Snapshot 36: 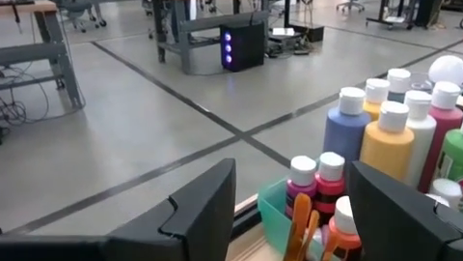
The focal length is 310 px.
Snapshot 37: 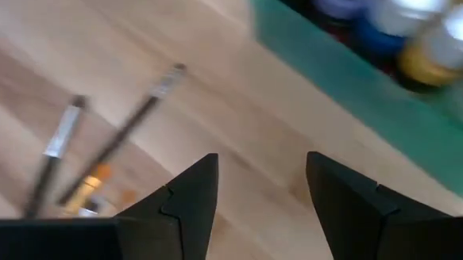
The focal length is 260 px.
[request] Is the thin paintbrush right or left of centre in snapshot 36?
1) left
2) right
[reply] 2
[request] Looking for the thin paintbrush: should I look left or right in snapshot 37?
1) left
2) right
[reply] 1
